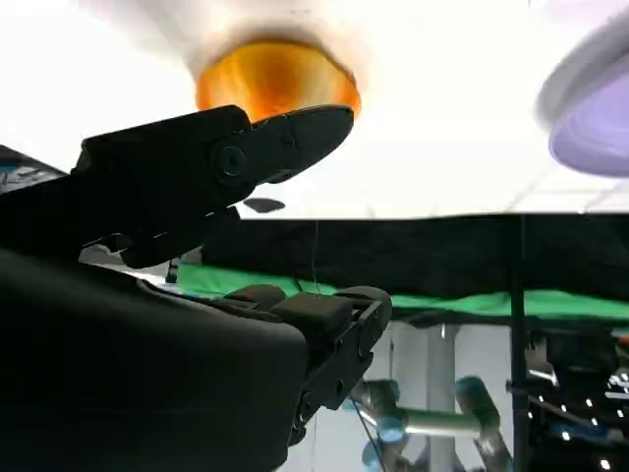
[request] What is the depth separation between point (30, 119) and point (416, 210), the farther of the two? Give it in cm.
[reply] Something like 18.1 centimeters.
[request] Camera-to-roll seen at (275, 78) range? Give it in cm.
[reply] The roll seen at (275, 78) sits about 22.0 centimeters away.
[request] How much distance separates the camera from point (485, 418)? Give it in cm.
[reply] 122.7 centimeters or so.
[request] Which is the closer of the two, point (272, 69) or point (432, 353)?
[reply] Point (272, 69) sits closer.
[request] Nearer to camera: point (376, 31), or point (605, 346)?
[reply] Should be point (376, 31).
[request] How far from the roll seen at (275, 78) is point (416, 210)? Give it in cm.
[reply] approx 33.0 centimeters
[request] Say how far point (376, 31) is from point (432, 353). Give it in cm.
[reply] Roughly 159.5 centimeters.
